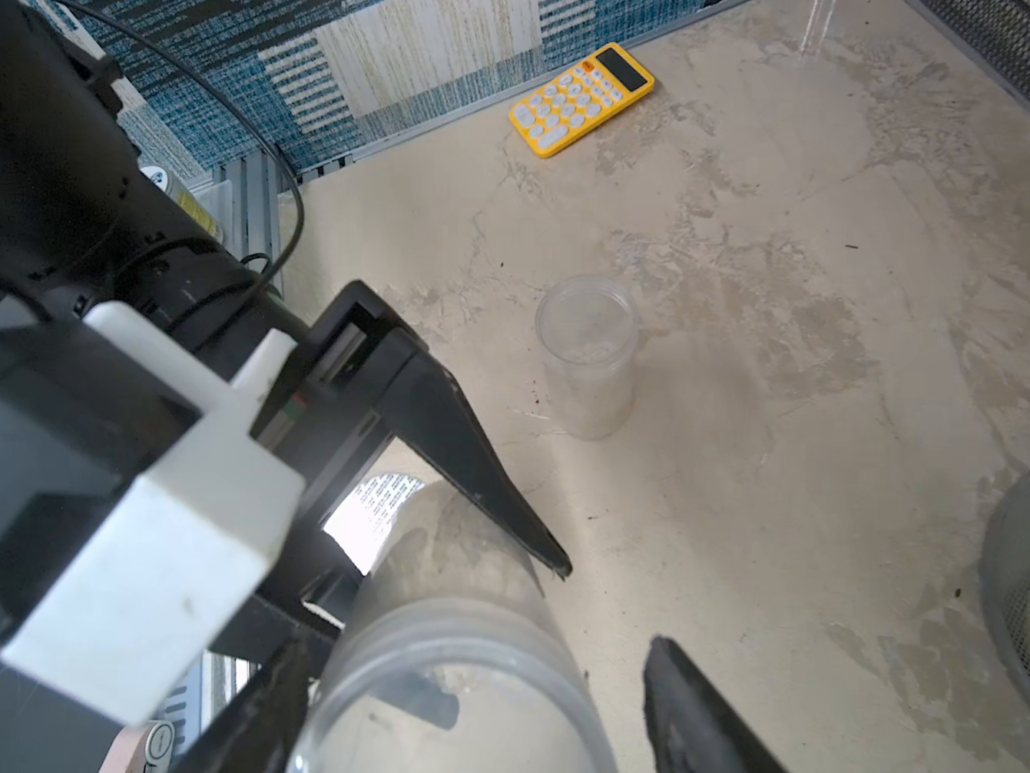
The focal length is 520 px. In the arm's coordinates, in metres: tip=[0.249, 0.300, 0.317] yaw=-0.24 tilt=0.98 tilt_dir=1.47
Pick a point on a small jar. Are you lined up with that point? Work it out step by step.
Small jar: at (587, 351)
Where the gripper would land if lowered straight down: (481, 679)
Gap right in the picture ≈ 0.030 m
Gap up in the picture ≈ 0.167 m
Picture right, in the arm's axes = (cos(yaw), sin(yaw)) = (cos(-0.24), sin(-0.24)) = (0.971, -0.238)
Picture up, in the arm's axes = (-sin(yaw), cos(yaw)) = (0.238, 0.971)
Move = gap right × picture right + gap up × picture up = 0.030 × (0.971, -0.238) + 0.167 × (0.238, 0.971) = (0.069, 0.155) m
New position = tip + move = (0.249, 0.300) + (0.069, 0.155) = (0.318, 0.455) m
Length of the move = √(0.069² + 0.155²) = 0.170 m
Lined up (within 0.02 m)? 0.170 ≥ 0.02, so no
